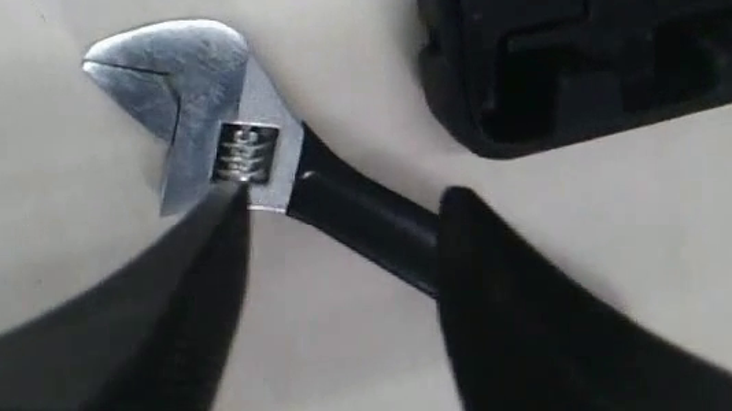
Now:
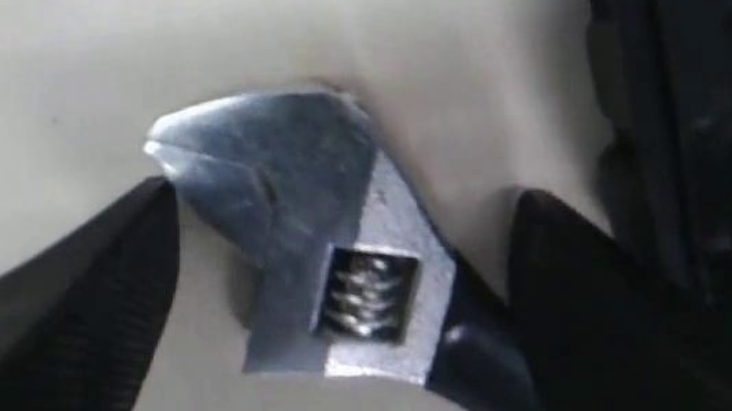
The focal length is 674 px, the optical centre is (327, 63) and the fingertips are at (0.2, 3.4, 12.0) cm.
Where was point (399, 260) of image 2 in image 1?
[266, 131]
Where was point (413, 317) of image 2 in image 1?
[276, 167]
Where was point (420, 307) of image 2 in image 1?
[281, 160]
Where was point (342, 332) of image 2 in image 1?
[228, 181]
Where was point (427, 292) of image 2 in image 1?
[285, 150]
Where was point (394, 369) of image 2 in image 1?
[264, 203]
